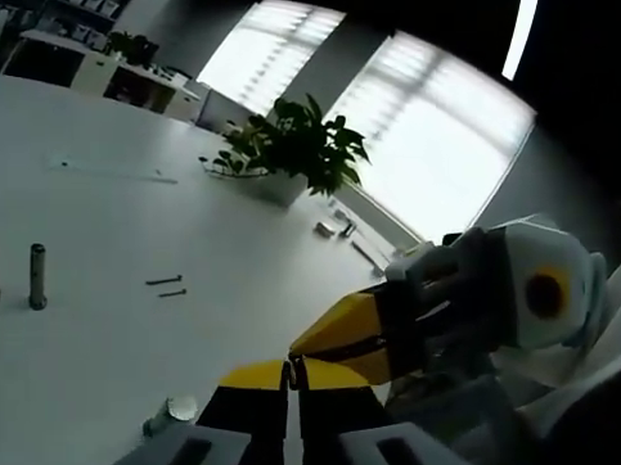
Can you tell how far the surface at x=160, y=89 is from the camera?
Answer: 273 cm
camera to the surface at x=306, y=301 distance pls
Answer: 47 cm
Measure the straight-line distance from the surface at x=315, y=207 to the surface at x=136, y=243.
Answer: 99 cm
